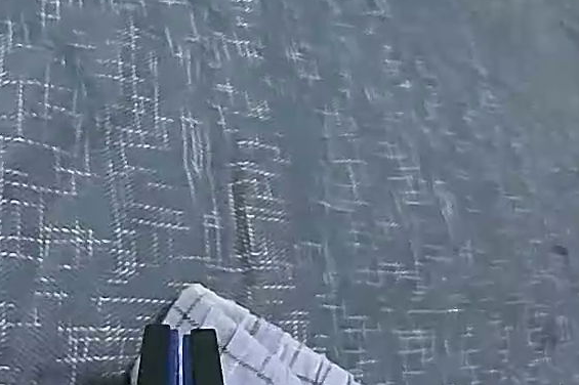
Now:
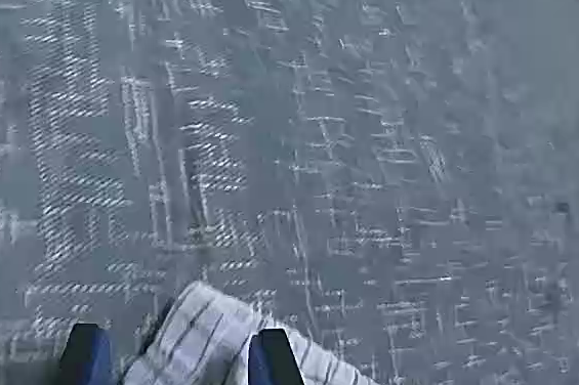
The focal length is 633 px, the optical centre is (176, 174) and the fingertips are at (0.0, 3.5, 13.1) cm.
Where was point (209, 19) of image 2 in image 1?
[254, 67]
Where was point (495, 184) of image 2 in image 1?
[499, 226]
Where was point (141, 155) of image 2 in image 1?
[197, 186]
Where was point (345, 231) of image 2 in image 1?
[367, 264]
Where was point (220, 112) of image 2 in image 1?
[264, 151]
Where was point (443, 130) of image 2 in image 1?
[454, 175]
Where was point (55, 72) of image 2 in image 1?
[124, 108]
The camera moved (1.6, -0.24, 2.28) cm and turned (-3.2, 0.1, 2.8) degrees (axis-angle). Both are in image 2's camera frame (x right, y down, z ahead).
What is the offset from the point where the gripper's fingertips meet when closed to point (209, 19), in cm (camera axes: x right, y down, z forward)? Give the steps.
Same point in image 1: (254, 67)
Lens distortion: small
With the camera's turn undone = (254, 67) rotated by (3.2, -0.1, -2.8) degrees = (248, 27)
Parallax in x = 248 − 209 = 39 px
Pixels from centre = 248 − 176 = 72 px
Depth = (focal length × move right − pixels from centre × move ahead) ÷ parallax = (633 × 1.6 − 72 × 2.28) ÷ 39 = (1012.8 − 164.16) ÷ 39 = 848.64 ÷ 39 = 21.8 cm
Right of the camera = (x − centre x) × depth ÷ focal length = (209 − 176) × 21.8 ÷ 633 = 1.1 cm
Down from the camera = (y − centre y) × depth ÷ focal length = (19 − 174) × 21.8 ÷ 633 = -5.3 cm
From the fingertips = (right, down, depth) − fingertips = (1.1, -5.3, 21.8) − (0.0, 3.5, 13.1) = (1.1, -8.8, 8.7) cm
Would the fingertips close on that exact spot? no
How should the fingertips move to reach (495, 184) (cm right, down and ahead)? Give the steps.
Same point in image 1: (499, 226)
Lens distortion: too large to triangulate
Depth by eye ≈ 27.2 cm
Right of the camera ≈ 15.1 cm
Down from the camera ≈ 0.5 cm
From the fingertips = (right, down, depth) − fingertips = (15.1, 0.5, 27.2) − (0.0, 3.5, 13.1) = (15.1, -3.0, 14.1) cm
Would the fingertips close on that exact spot? no
